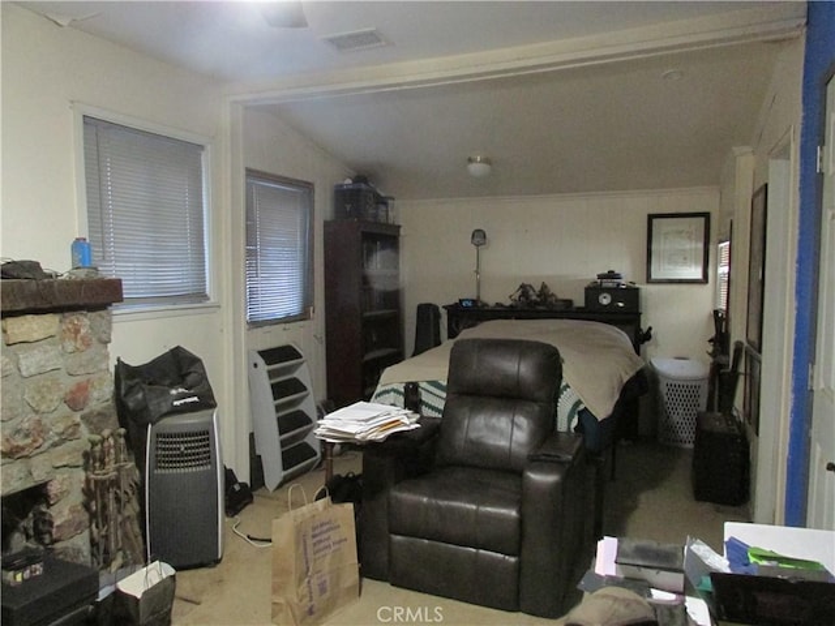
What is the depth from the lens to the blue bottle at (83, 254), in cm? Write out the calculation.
Edges: (81, 237), (81, 268)
Physical span across the line of sight ≈ 14.0 cm
Apparent span = 268 - 237 = 31 px
Focal length ≈ 590 px
Depth = focal length × physical span / apparent span = 590 × 14.0 / 31 = 266.5 cm
